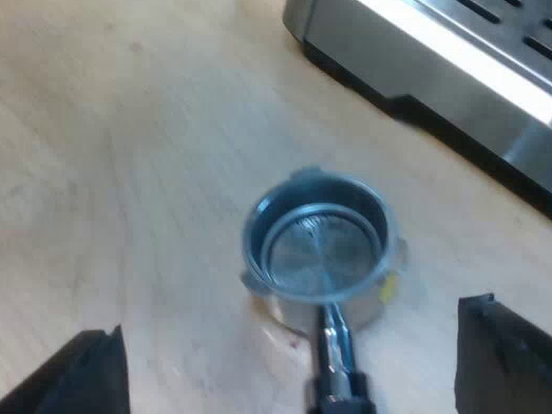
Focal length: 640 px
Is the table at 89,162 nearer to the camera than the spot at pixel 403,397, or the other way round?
The spot at pixel 403,397

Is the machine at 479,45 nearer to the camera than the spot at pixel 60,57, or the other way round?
The machine at 479,45

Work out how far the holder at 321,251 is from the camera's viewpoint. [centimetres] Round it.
26 centimetres

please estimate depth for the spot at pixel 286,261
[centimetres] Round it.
26 centimetres

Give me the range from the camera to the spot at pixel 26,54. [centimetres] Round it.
35 centimetres

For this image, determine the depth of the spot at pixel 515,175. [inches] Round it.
11 inches

